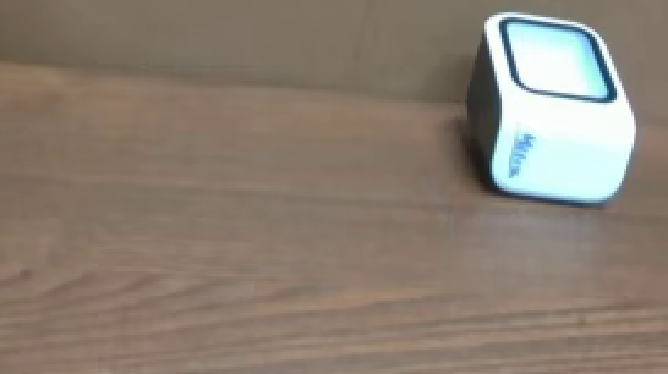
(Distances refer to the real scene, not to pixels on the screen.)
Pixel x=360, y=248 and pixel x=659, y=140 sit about thirty-four centimetres from each other.
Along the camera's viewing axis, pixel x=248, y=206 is forty-seven centimetres out.
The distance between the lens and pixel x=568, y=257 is forty-nine centimetres.
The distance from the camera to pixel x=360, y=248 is forty-five centimetres.
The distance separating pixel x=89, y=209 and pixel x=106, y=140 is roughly eight centimetres.
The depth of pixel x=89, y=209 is forty-four centimetres.
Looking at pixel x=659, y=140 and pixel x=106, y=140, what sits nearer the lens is pixel x=106, y=140.
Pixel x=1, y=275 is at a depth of thirty-seven centimetres.
